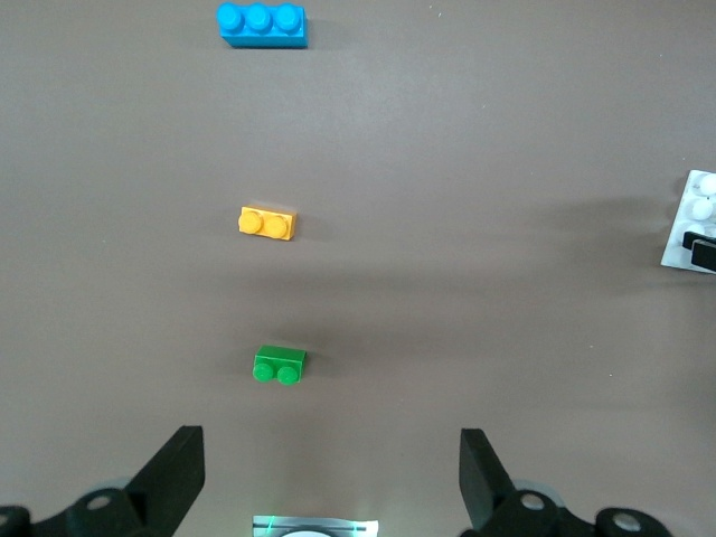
The z-distance from the camera to the blue three-stud brick seen at x=263, y=24 is 47.1 cm.
Lengthwise, the green two-stud brick seen at x=279, y=364 comes in at around 6.4 cm.
The camera sees the green two-stud brick seen at x=279, y=364 at a depth of 57.4 cm.
Along the camera's viewing axis, the yellow block is 53.1 cm out.
Edge to edge, the green two-stud brick seen at x=279, y=364 spans 4.6 cm.
